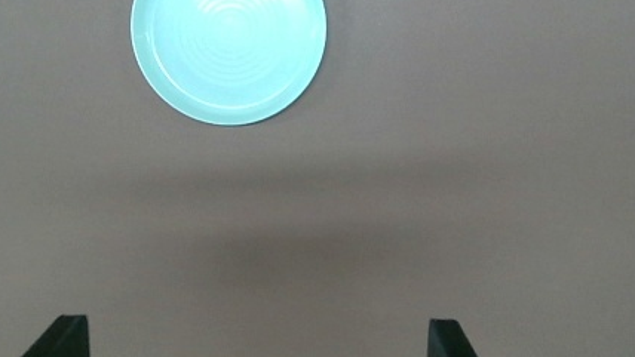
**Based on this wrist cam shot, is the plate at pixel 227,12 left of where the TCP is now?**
yep

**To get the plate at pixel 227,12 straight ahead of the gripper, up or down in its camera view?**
up

